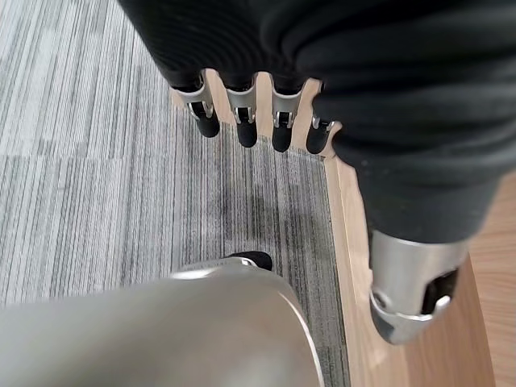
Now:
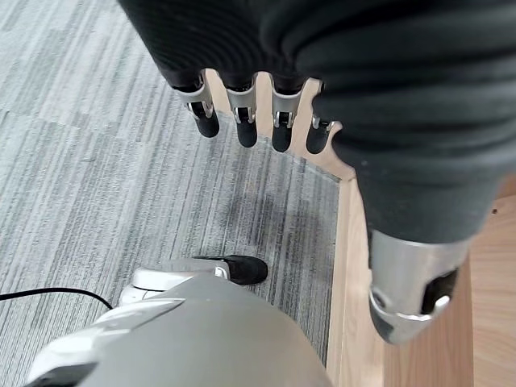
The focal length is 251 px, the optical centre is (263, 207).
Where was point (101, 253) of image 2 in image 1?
[99, 280]
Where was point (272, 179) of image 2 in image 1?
[258, 170]
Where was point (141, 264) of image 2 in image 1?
[142, 282]
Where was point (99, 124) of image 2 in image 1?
[66, 148]
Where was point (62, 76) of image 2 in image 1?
[15, 105]
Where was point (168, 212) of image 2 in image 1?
[159, 224]
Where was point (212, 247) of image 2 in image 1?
[211, 250]
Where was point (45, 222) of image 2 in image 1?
[31, 262]
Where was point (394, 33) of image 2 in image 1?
on the gripper
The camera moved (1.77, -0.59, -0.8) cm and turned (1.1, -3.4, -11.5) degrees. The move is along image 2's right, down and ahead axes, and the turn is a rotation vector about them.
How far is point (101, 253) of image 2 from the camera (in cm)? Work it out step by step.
Same point in image 1: (99, 280)
Lens distortion: small
Corrected for the turn = (99, 280) rotated by (-1.1, 3.4, 11.5) degrees = (108, 251)
Disparity in x = 108 - 101 = 7 px, too small to triangulate
Depth by eye ≈ 55.3 cm
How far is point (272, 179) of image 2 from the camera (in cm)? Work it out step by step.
Same point in image 1: (258, 170)
Lens distortion: small
Corrected for the turn = (258, 170) rotated by (-1.1, 3.4, 11.5) degrees = (280, 176)
Disparity in x = 280 - 272 = 8 px, too small to triangulate
Depth by eye ≈ 66.9 cm
